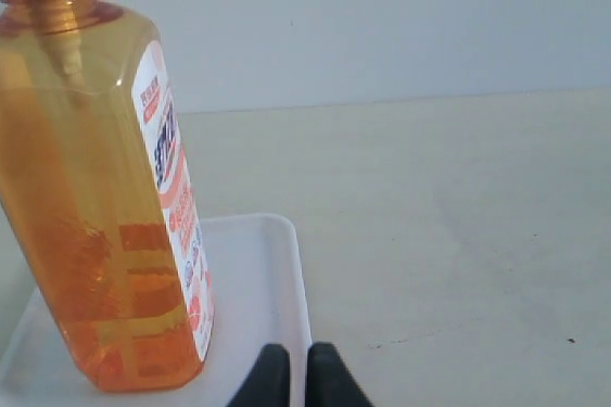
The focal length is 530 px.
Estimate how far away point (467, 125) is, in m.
0.62
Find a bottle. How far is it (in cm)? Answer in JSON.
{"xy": [67, 109], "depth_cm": 22.5}
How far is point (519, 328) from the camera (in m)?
0.36
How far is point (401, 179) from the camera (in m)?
0.53
